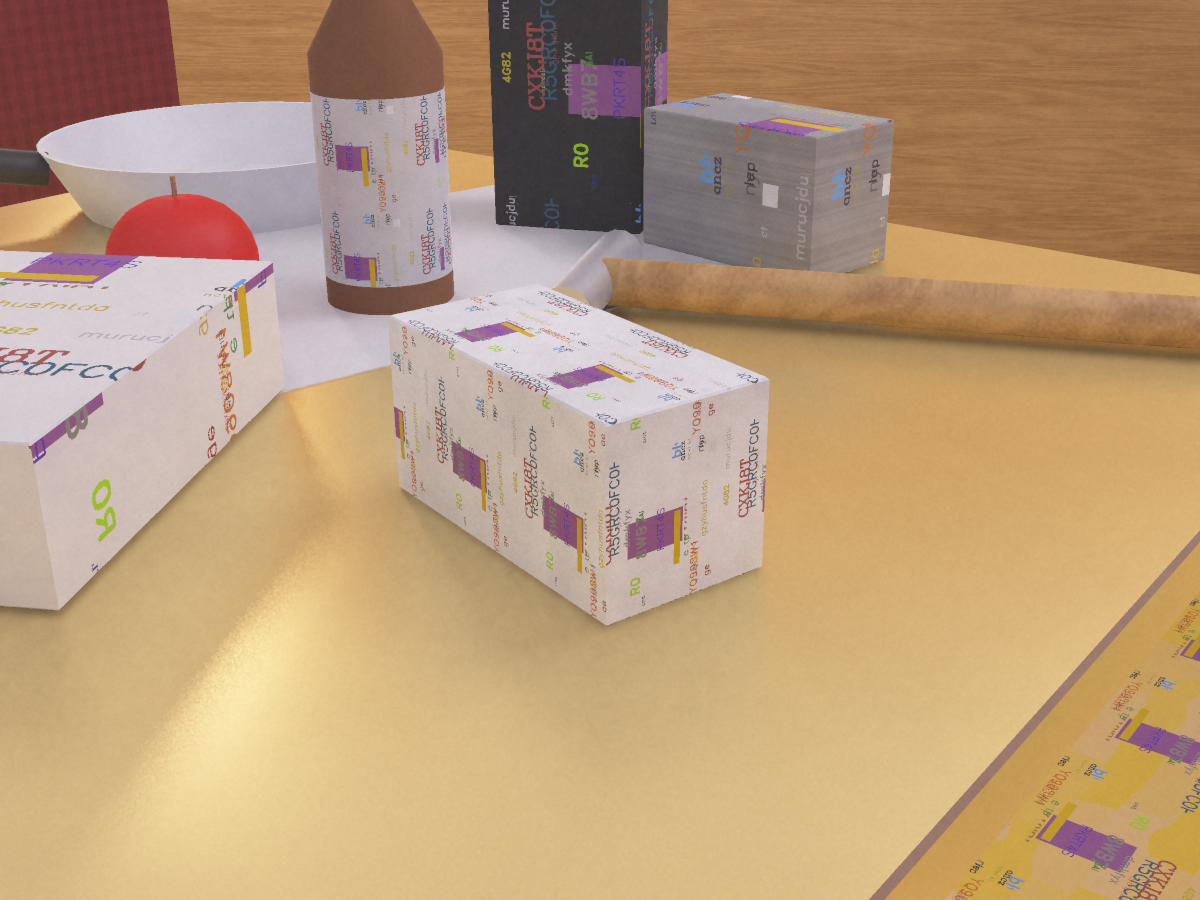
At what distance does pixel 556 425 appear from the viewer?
0.458 m

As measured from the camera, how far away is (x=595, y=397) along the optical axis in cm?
45.7

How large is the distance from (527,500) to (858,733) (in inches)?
5.42

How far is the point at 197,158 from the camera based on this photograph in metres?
1.066

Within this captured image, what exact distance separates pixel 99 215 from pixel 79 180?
29 mm

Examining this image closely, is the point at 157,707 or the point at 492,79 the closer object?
the point at 157,707

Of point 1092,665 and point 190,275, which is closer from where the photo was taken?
point 1092,665

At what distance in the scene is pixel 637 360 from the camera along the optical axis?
0.488m

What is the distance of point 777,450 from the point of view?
593mm

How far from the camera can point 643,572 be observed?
0.466m

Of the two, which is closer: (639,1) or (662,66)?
(639,1)

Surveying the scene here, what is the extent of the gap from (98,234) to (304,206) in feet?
0.428

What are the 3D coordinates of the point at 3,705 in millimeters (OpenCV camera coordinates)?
(-174, 74, 425)

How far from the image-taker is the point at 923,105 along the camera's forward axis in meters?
3.187

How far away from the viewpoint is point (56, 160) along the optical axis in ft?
2.949

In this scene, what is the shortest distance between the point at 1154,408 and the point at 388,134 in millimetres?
382

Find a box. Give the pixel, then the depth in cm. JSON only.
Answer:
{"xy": [767, 183], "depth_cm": 80.0}

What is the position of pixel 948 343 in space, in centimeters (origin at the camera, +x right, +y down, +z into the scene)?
(17.0, -5.2, 71.2)
